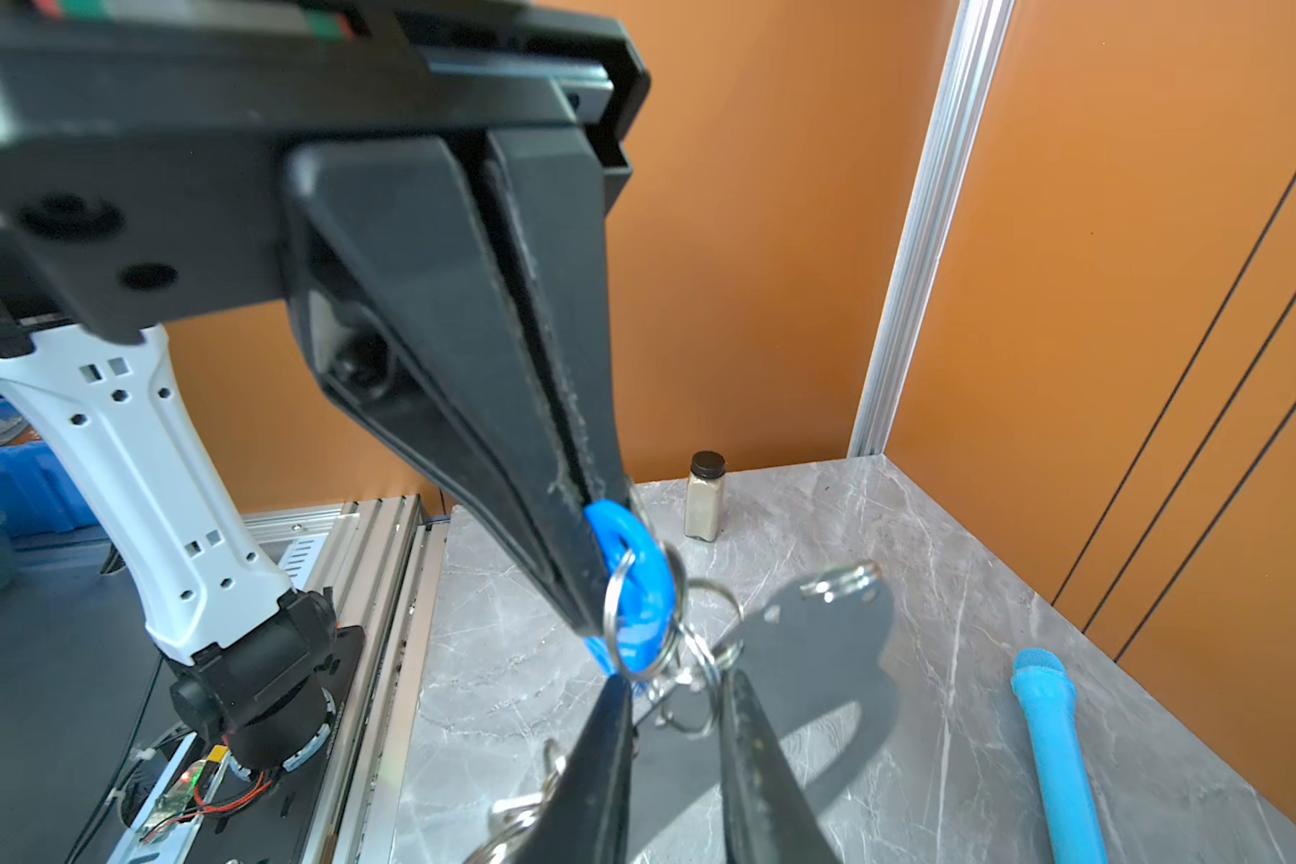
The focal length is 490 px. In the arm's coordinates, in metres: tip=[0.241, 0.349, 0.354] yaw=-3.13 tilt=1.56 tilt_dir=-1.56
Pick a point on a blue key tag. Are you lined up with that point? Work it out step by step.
Blue key tag: at (643, 598)
Where the gripper would land, going straight down: below the image
Error right in the image ≈ -0.007 m
Error up in the image ≈ 0.006 m
Image right, in the arm's axes = (cos(yaw), sin(yaw)) = (cos(-3.13), sin(-3.13)) = (-1.000, -0.012)
Image up, in the arm's axes = (-sin(yaw), cos(yaw)) = (0.012, -1.000)
Move = error right · image right + error up · image up = -0.007 · (-1.000, -0.012) + 0.006 · (0.012, -1.000) = (0.007, -0.006) m
New position = tip + move = (0.241, 0.349) + (0.007, -0.006) = (0.248, 0.343) m
Length of the move = √(0.007² + (-0.006)²) = 0.009 m
Lined up (within 0.02 m)? 0.009 < 0.02, so yes
